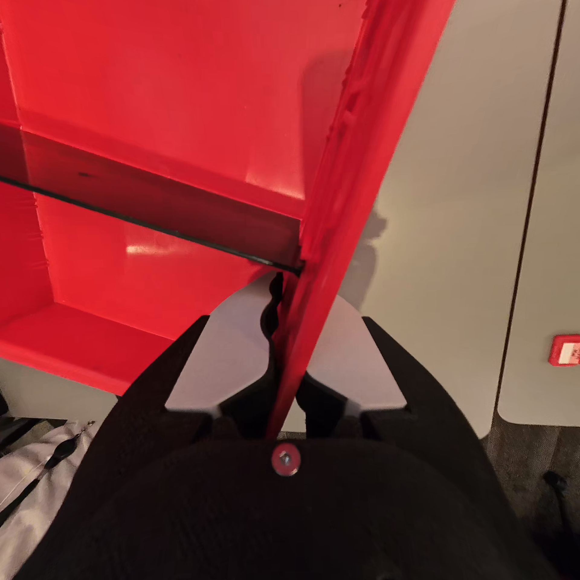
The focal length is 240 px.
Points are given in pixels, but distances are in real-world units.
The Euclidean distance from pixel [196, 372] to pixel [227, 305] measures 33 mm.
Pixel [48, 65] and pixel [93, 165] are 60 mm apart.
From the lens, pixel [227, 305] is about 101 mm away.
